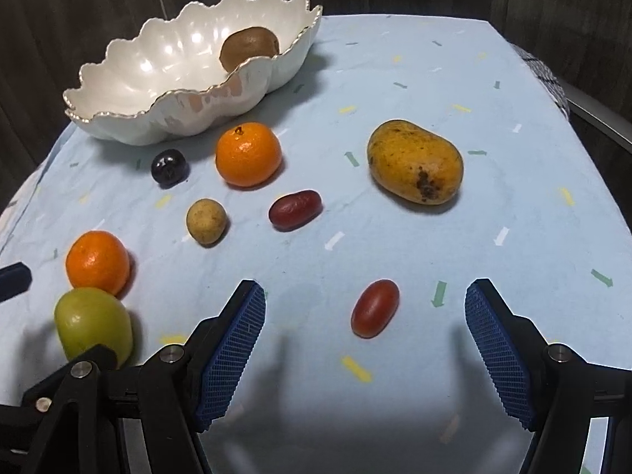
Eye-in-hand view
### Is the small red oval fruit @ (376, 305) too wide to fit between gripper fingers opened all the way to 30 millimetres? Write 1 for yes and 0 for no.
0

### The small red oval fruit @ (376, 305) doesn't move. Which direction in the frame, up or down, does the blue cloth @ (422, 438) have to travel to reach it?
up

